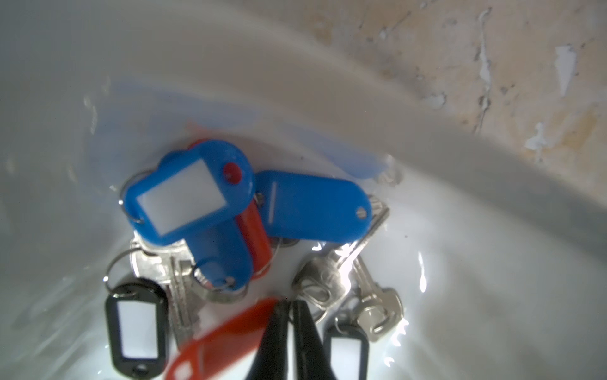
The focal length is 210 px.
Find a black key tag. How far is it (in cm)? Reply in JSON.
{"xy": [136, 302], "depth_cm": 8.1}
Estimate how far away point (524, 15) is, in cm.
8.7
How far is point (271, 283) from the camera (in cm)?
8.8
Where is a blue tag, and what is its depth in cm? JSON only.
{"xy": [321, 199], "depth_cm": 7.8}
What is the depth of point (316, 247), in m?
0.088
